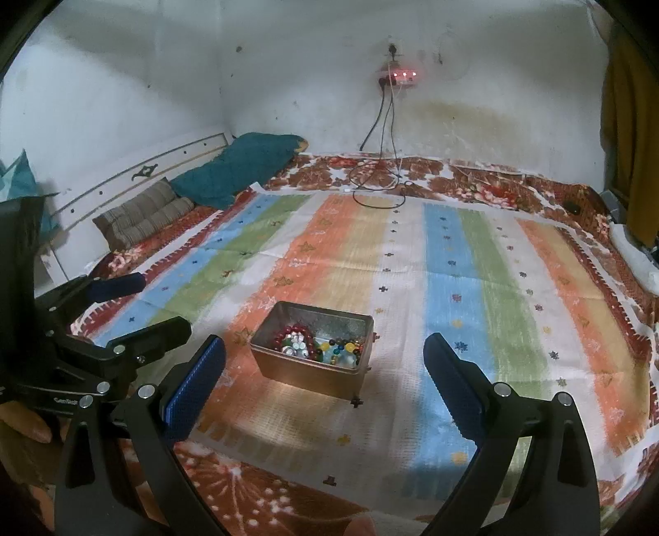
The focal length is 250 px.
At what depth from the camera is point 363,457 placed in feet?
0.716

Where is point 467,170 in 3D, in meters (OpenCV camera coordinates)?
(0.587, -0.420, 0.902)

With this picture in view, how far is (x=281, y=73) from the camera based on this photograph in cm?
97.9

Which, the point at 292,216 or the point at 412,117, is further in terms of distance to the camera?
the point at 412,117

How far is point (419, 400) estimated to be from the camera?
0.275 meters

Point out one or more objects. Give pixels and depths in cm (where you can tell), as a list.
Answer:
- coloured beads (342, 348): 34.6 cm
- red bracelet (288, 331)

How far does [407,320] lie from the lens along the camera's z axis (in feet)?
1.283

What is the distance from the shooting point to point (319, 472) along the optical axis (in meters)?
0.204

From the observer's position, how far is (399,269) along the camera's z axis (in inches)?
19.75

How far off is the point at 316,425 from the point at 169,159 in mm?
1211

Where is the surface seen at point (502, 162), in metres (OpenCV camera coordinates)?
(0.789, -0.489, 0.876)

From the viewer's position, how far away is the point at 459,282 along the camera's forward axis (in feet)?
1.482

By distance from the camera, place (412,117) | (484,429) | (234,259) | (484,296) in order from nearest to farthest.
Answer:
(484,429) < (484,296) < (234,259) < (412,117)

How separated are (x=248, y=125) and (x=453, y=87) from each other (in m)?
1.069

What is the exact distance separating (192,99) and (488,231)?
56.82 inches

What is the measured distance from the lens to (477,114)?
0.807 metres

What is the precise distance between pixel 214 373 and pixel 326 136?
1249 millimetres

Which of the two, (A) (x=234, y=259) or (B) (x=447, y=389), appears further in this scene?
(A) (x=234, y=259)
